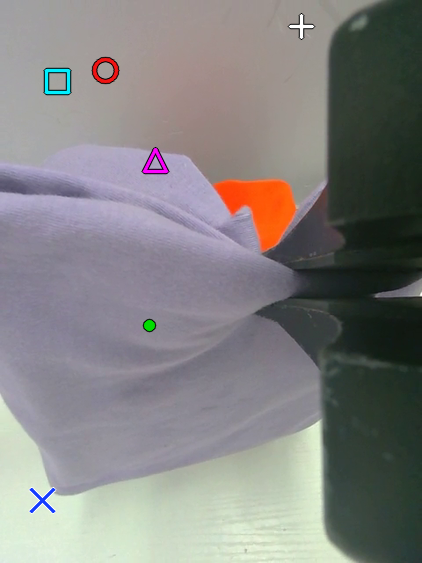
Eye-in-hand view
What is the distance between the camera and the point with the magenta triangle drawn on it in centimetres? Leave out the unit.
14.4

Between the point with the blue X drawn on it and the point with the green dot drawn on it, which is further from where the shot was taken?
point with the blue X drawn on it

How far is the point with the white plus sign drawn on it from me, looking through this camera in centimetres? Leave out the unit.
35.4

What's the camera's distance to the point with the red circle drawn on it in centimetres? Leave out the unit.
38.0

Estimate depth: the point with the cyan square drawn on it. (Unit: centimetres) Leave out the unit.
38.6

